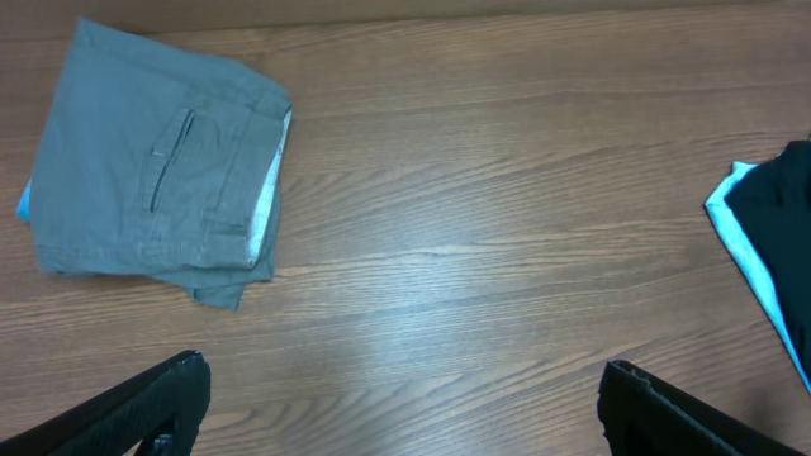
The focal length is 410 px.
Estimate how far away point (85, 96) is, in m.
0.45
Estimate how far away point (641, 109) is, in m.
0.65
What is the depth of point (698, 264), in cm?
58.3
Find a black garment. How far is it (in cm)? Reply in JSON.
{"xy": [769, 196], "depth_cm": 61.7}
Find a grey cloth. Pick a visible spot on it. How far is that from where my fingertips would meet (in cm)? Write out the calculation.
Where the fingertips would meet: pixel (402, 374), depth ≈ 9.5 cm
Grey cloth: pixel (156, 194), depth ≈ 45.1 cm
Forward = object depth - fingertip depth = 45.1 - 9.5 = 35.6 cm
Right of the fingertips ≈ -27.5 cm
Down from the fingertips ≈ -7.2 cm
Straight-line distance = √(forward² + right² + down²) = √(35.6² + (-27.5)² + (-7.2)²) = 45.6 cm
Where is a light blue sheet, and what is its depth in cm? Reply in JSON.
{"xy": [722, 215], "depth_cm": 60.5}
